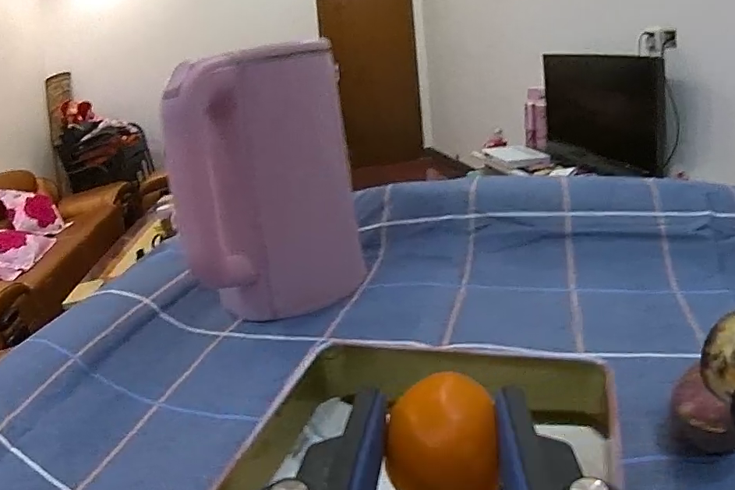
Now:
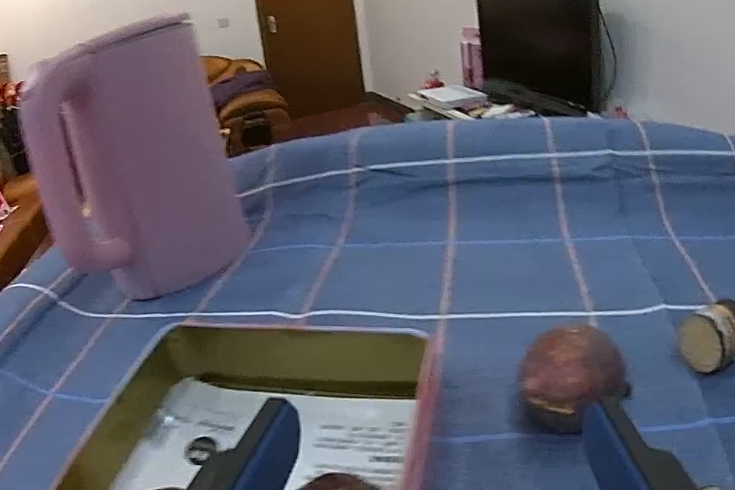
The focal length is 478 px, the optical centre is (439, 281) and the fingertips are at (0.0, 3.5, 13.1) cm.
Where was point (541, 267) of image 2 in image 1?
[658, 315]
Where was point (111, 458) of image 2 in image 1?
[257, 474]
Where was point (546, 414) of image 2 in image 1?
[700, 435]
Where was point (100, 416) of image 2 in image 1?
[258, 429]
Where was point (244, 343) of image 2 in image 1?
[402, 366]
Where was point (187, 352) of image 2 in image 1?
[339, 372]
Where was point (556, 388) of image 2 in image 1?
[709, 410]
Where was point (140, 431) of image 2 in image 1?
[288, 447]
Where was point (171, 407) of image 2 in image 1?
[318, 425]
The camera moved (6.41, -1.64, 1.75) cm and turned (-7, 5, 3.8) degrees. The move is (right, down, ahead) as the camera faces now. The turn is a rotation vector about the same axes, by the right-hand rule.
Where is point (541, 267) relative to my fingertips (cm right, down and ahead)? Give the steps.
Match in image 1: (658, 315)
Lens distortion: too large to triangulate
Estimated depth ≈ 32.7 cm
Right of the camera = (x − centre x) × depth ÷ focal length = (541 − 439) × 32.7 ÷ 478 = 7.0 cm
Down from the camera = (y − centre y) × depth ÷ focal length = (267 − 281) × 32.7 ÷ 478 = -1.0 cm
From the fingertips = (right, down, depth) − fingertips = (7.0, -1.0, 32.7) − (0.0, 3.5, 13.1) = (7.0, -4.5, 19.6) cm
Between the fingers? no
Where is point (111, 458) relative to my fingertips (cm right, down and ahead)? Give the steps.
Match in image 1: (257, 474)
Lens distortion: too large to triangulate
Estimated depth ≈ 17.7 cm
Right of the camera ≈ -15.6 cm
Down from the camera ≈ 8.5 cm
From the fingertips = (right, down, depth) − fingertips = (-15.6, 8.5, 17.7) − (0.0, 3.5, 13.1) = (-15.6, 5.0, 4.6) cm
Between the fingers? no
